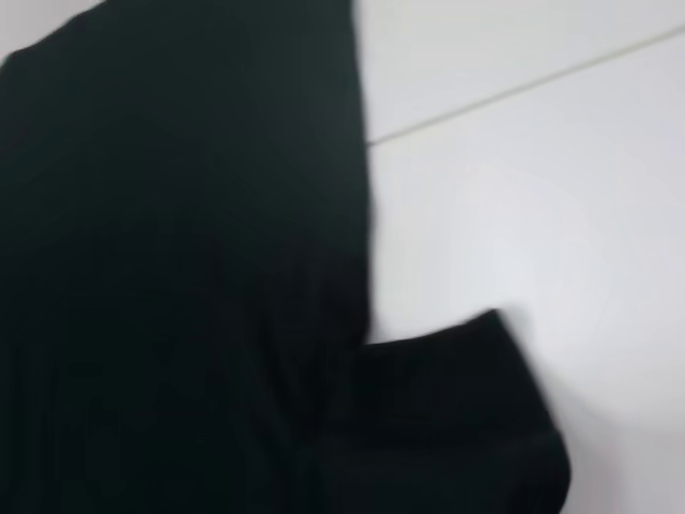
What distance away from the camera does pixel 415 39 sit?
40.2 centimetres

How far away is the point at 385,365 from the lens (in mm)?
327

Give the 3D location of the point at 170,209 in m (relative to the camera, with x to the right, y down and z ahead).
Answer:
(-0.125, -0.034, 0.454)

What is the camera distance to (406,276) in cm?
33.9

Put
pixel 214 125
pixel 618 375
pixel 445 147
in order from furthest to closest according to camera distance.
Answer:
pixel 214 125 → pixel 445 147 → pixel 618 375

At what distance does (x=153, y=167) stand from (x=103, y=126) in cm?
8.8

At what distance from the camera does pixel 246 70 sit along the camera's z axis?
472 mm

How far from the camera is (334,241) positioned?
1.208ft

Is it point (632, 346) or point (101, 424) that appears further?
point (101, 424)

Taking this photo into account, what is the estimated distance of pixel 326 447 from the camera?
1.062 feet

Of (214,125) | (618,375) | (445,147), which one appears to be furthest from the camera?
(214,125)

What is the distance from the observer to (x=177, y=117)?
0.492 metres

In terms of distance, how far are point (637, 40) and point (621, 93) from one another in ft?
0.102

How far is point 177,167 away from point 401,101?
178 mm

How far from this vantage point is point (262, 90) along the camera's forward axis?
45.5cm

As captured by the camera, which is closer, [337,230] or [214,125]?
[337,230]

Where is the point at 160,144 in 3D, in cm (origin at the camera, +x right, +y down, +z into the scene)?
(-14.2, -8.6, 49.0)

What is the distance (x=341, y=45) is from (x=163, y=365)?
0.775 ft

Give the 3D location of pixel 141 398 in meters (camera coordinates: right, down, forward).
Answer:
(-0.124, 0.084, 0.391)

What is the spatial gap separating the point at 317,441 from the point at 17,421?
23.3cm

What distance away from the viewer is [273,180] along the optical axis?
414 millimetres

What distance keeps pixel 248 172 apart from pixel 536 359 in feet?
0.745
